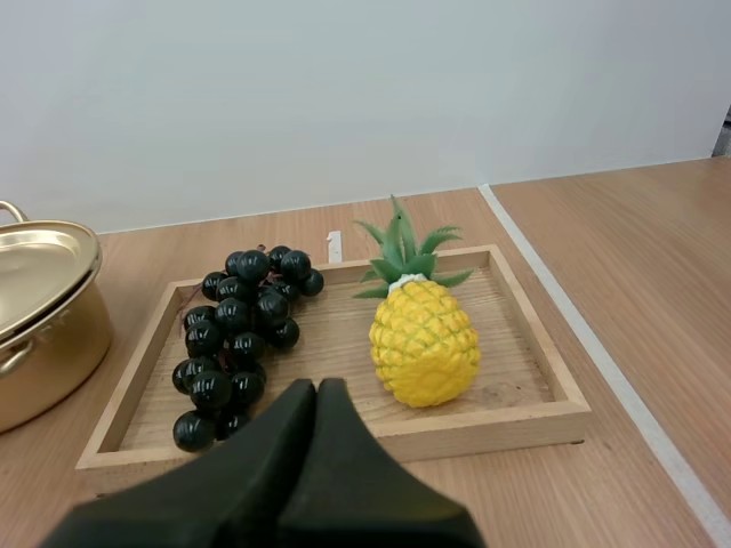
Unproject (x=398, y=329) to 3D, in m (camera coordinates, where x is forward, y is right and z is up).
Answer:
(0.224, 0.015, -0.026)

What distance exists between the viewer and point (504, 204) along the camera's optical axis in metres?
0.444

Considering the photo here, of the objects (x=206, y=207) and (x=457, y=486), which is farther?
(x=206, y=207)

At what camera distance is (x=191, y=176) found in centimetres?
45.2

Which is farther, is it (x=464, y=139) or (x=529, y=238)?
(x=464, y=139)

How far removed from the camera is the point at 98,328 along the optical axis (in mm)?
308

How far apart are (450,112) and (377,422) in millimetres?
319

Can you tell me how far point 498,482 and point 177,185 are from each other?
0.406 meters

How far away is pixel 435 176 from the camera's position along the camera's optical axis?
1.548 ft

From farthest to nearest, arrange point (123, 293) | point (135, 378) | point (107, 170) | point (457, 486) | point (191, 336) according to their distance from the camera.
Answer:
1. point (107, 170)
2. point (123, 293)
3. point (135, 378)
4. point (191, 336)
5. point (457, 486)

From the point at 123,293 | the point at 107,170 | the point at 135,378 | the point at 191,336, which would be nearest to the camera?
the point at 191,336

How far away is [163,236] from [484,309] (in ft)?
1.115

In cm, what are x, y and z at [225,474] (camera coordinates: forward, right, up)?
(6.3, -2.0, -2.8)

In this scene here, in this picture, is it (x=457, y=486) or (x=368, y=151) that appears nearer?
(x=457, y=486)

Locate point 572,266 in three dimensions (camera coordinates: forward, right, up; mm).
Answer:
(352, 163, 10)

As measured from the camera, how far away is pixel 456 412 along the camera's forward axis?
24.2cm

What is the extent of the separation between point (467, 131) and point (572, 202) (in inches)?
4.94

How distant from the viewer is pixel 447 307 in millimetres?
230

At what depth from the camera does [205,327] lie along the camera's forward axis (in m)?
0.249

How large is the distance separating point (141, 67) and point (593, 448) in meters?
0.450

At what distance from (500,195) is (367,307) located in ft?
0.732

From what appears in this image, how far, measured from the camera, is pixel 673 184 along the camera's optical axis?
1.453ft

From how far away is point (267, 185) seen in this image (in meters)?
0.464
